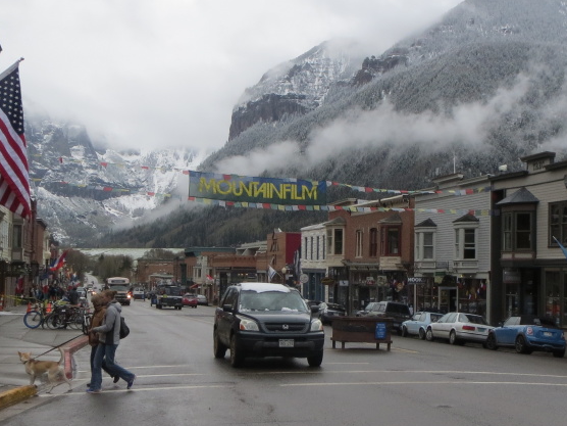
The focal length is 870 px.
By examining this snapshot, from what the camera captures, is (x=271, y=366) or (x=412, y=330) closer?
(x=271, y=366)

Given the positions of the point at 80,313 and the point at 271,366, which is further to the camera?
the point at 80,313

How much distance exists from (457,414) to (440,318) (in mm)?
24144

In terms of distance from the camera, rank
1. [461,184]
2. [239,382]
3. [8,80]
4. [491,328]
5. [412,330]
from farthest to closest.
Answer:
[461,184] → [412,330] → [491,328] → [8,80] → [239,382]

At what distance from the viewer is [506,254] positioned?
40.1 metres

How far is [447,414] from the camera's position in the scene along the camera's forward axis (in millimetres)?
11921

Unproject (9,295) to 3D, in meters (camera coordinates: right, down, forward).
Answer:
(-20.62, 6.28, 67.79)

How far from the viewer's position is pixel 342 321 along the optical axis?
25.3 m

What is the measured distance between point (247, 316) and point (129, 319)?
1244 inches

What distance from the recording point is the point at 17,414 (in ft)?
41.8

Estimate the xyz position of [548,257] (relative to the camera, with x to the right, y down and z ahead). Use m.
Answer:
(11.66, 1.98, 37.24)

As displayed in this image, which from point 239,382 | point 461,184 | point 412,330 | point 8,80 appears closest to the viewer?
point 239,382

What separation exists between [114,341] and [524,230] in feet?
90.9

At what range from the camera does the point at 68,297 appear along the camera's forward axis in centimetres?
5086

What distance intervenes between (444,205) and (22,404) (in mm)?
36049

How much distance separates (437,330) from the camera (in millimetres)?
34494

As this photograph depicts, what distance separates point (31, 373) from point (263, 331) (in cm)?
505

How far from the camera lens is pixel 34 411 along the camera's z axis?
511 inches

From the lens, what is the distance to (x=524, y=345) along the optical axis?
92.0 ft

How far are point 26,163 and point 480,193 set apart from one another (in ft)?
88.3

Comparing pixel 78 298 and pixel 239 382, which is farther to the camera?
pixel 78 298

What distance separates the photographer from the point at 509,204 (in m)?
39.3

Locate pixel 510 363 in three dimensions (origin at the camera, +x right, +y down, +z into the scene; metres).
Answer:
(6.13, 4.06, 22.90)
